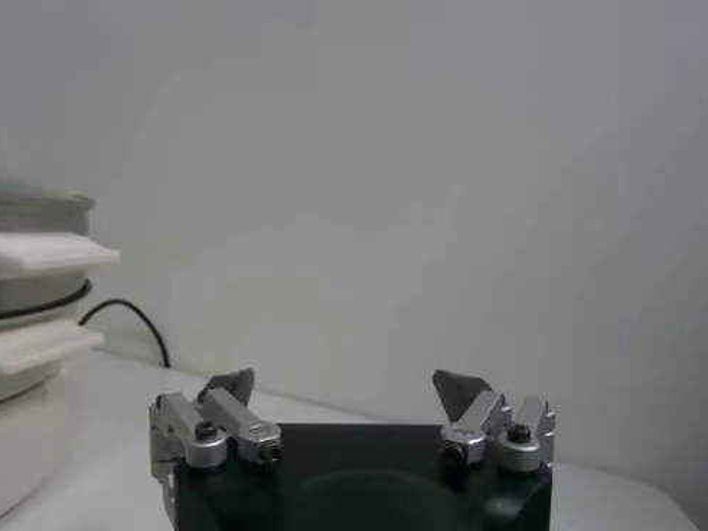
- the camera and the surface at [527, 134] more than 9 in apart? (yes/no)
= yes
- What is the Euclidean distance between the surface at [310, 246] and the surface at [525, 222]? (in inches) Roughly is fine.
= 10
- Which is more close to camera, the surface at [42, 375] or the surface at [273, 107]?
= surface at [42, 375]
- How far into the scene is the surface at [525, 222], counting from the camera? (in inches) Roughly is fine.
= 21
